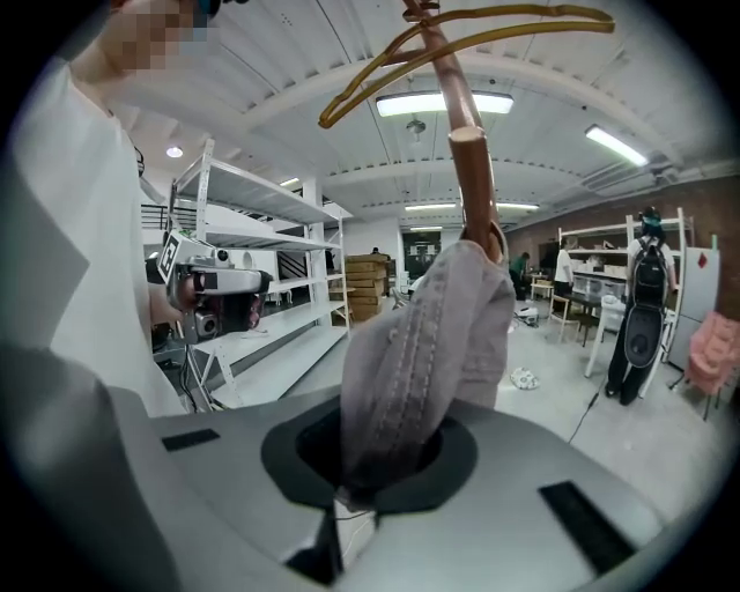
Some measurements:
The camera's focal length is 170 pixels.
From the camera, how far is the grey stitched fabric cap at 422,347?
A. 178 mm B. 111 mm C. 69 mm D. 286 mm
C
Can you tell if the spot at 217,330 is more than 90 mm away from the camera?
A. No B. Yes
B
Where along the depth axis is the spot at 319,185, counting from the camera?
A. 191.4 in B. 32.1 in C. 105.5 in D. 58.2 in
C
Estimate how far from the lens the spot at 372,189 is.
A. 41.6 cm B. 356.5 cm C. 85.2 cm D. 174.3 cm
B
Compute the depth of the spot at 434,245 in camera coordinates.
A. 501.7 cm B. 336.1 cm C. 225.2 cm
A
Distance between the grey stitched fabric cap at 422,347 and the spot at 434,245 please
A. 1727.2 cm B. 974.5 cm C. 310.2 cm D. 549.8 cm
D
